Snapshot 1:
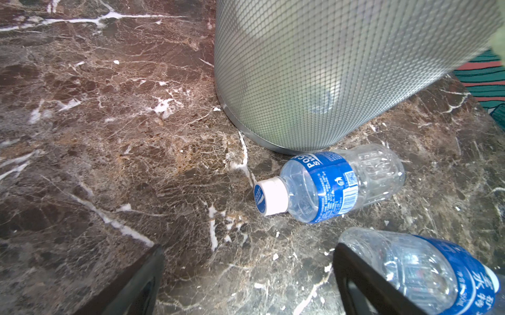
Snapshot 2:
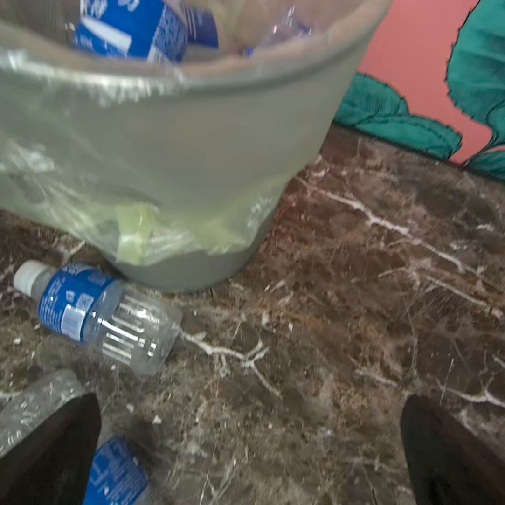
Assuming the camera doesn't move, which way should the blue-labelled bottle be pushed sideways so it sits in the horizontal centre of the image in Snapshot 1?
left
